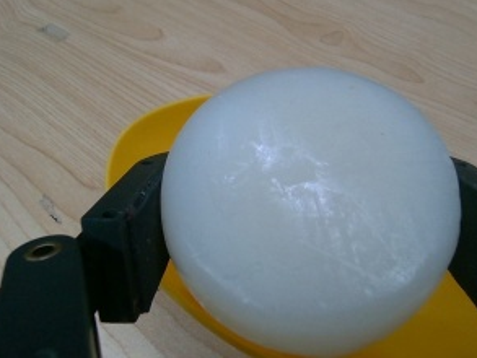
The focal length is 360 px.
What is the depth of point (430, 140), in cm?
7.7
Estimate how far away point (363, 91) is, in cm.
8.0
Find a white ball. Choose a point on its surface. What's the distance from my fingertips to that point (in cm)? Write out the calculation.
Where the fingertips would meet: pixel (297, 183), depth ≈ 11.2 cm
White ball: pixel (311, 192), depth ≈ 6.8 cm
Ahead = object depth − fingertip depth = 6.8 − 11.2 = -4.4 cm
Right of the fingertips ≈ -0.1 cm
Down from the fingertips ≈ -0.1 cm
Total distance = √(ahead² + right² + down²) = √((-4.4)² + (-0.1)² + (-0.1)²) = 4.4 cm
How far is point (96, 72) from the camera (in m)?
0.209
